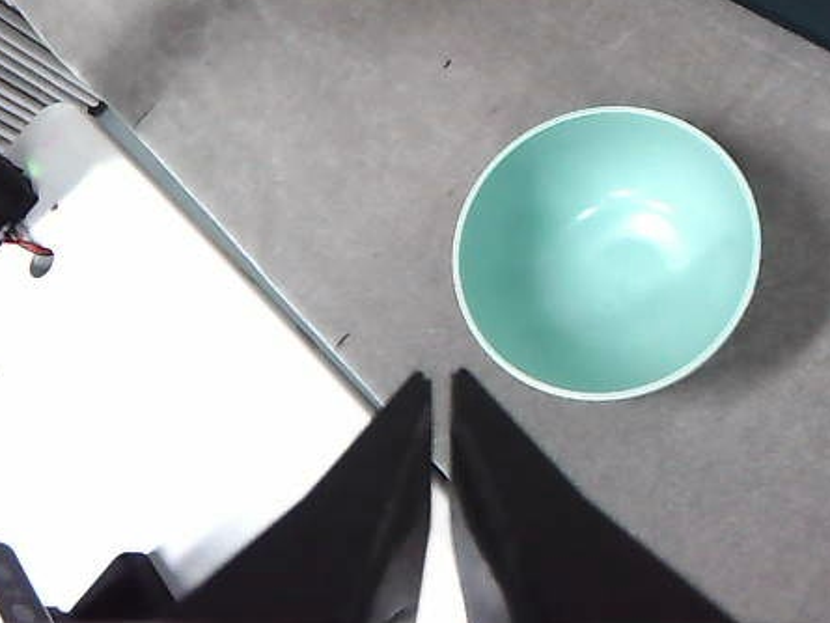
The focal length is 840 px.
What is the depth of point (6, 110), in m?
1.228
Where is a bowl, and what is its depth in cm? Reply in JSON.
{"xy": [608, 252], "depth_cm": 37.7}
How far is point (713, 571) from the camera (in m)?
0.318
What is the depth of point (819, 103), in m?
0.367
